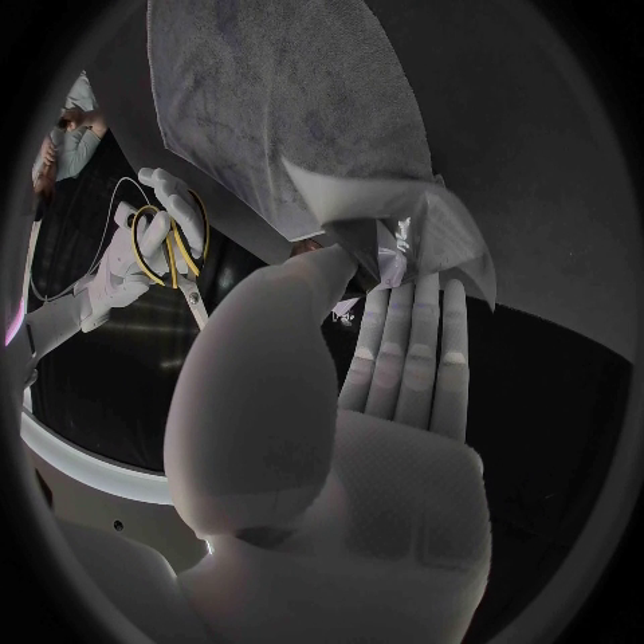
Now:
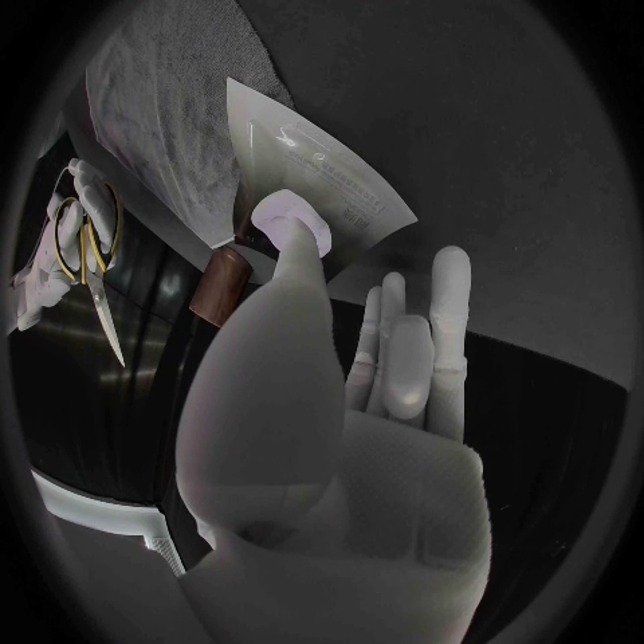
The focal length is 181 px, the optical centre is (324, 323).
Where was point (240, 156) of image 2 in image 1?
[362, 167]
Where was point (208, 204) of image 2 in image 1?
[303, 203]
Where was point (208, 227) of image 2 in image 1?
[294, 223]
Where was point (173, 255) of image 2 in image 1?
[232, 250]
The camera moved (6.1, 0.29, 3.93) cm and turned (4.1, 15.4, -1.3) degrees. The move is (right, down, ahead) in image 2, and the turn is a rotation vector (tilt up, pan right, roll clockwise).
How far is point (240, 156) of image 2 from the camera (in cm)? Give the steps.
In image 1: (362, 167)
Lens distortion: too large to triangulate
Depth: about 10.6 cm
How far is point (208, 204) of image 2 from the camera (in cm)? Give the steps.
In image 1: (303, 203)
Lens distortion: too large to triangulate
Depth: about 18.4 cm
